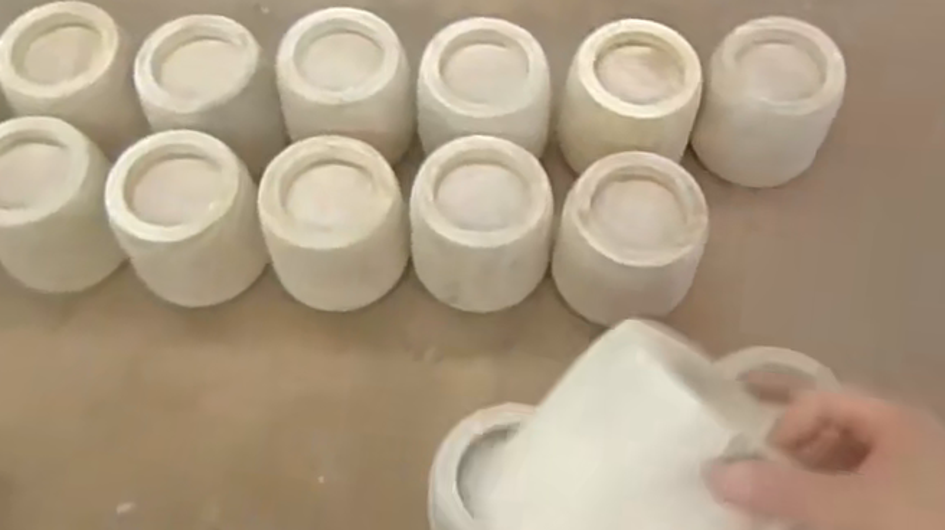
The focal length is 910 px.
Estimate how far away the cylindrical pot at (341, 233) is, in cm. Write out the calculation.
Endpoints: (333, 135), (333, 311)
Real size ≈ 17.0 cm
Apparent size = 311 - 135 = 176 px
Distance = focal length · real size / apparent size = 910 · 17.0 / 176 = 87.9 cm
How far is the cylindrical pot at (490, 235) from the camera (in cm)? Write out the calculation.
Endpoints: (481, 135), (481, 312)
Real size ≈ 17.3 cm
Apparent size = 312 - 135 = 177 px
Distance = focal length · real size / apparent size = 910 · 17.3 / 177 = 88.9 cm
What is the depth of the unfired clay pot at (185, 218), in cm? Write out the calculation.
Endpoints: (185, 130), (185, 306)
Real size ≈ 17.2 cm
Apparent size = 306 - 130 = 176 px
Distance = focal length · real size / apparent size = 910 · 17.2 / 176 = 88.9 cm
